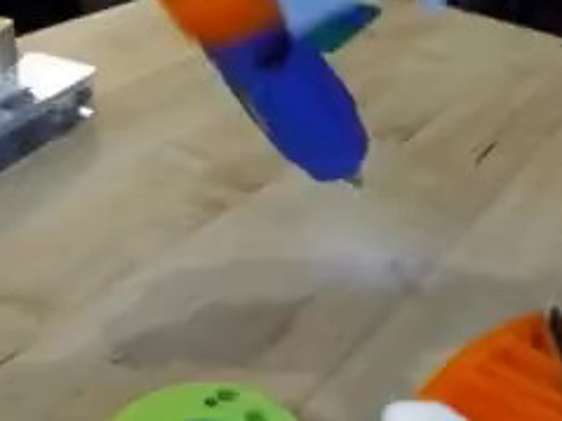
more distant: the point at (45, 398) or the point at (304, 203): the point at (304, 203)
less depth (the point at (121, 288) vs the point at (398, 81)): the point at (121, 288)
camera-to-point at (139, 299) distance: 46.5 cm
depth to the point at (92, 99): 69.2 cm
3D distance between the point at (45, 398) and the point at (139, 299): 8.6 cm
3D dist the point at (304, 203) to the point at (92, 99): 21.7 cm
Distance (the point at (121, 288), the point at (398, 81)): 38.9 cm
